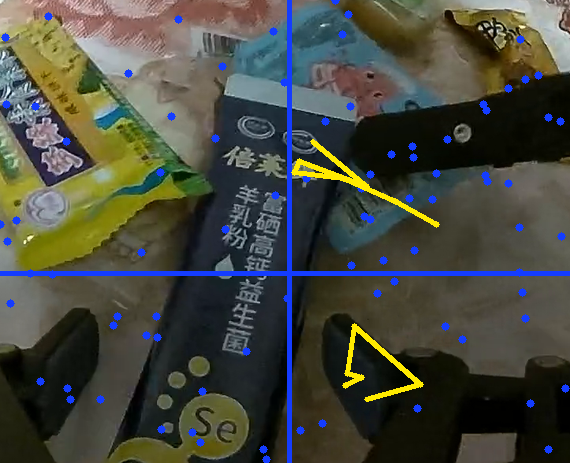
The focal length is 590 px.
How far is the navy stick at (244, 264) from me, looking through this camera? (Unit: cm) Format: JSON {"estimate_cm": 14.4}
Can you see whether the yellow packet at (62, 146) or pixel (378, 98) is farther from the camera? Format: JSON {"estimate": "pixel (378, 98)"}
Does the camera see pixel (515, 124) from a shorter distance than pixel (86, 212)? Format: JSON {"estimate": true}
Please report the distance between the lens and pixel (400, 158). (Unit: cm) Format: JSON {"estimate_cm": 15.6}
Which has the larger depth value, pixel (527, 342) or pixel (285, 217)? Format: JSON {"estimate": "pixel (527, 342)"}
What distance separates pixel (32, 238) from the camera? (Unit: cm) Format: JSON {"estimate_cm": 14.2}
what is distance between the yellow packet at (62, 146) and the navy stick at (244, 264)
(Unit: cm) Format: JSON {"estimate_cm": 6.3}
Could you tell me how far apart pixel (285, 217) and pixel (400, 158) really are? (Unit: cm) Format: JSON {"estimate_cm": 3.5}
